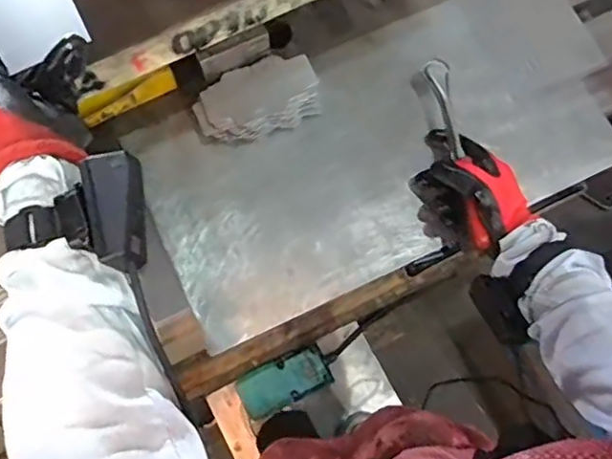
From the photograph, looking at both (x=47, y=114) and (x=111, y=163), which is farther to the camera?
(x=47, y=114)

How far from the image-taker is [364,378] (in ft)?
4.672

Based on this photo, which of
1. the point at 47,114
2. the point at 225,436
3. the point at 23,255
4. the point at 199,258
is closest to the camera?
the point at 23,255

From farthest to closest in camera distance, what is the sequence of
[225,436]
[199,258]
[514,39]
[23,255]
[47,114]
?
[225,436], [514,39], [199,258], [47,114], [23,255]

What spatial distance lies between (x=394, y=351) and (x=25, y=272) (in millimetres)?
1153

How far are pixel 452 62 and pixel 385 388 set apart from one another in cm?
94.2

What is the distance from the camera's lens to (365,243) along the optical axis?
640mm

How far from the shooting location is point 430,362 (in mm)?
1433

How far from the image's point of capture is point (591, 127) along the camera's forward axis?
0.677m

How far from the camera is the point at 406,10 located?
27.86 inches

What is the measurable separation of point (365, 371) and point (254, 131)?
934 mm

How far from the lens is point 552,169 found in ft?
2.159

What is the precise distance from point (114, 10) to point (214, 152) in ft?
0.566

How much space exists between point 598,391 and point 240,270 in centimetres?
34.6

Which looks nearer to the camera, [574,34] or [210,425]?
[574,34]

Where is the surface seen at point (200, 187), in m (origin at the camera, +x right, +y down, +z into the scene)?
(-0.114, -0.045, 0.646)

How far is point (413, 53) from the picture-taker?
26.81 inches

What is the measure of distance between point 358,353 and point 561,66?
90.4 cm

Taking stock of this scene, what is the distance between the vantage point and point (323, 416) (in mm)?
1355

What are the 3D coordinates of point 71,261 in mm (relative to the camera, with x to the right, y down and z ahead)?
(-141, 19, 361)

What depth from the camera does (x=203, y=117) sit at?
0.625 metres

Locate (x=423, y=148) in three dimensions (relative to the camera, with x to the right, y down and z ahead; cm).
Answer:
(13.1, -9.0, 67.1)

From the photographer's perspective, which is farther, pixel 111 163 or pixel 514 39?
pixel 514 39
